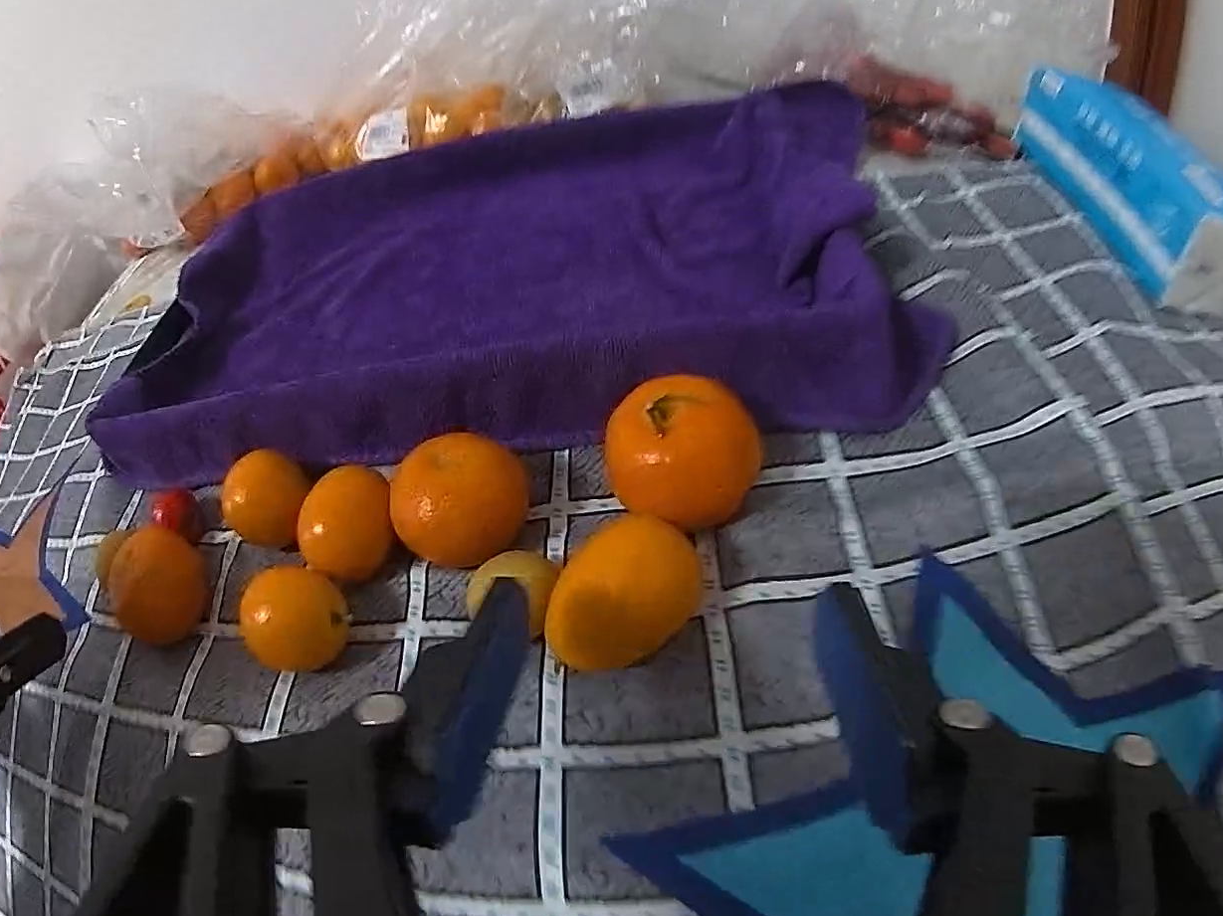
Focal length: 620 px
If I push the blue tissue pack from its left side, will it move away from the centre or toward the centre of the photo?
away from the centre
After a 180-degree roll of the camera about its lens axis, is the orange at x=683, y=449 pictured to the right or left of the blue tissue pack?
right
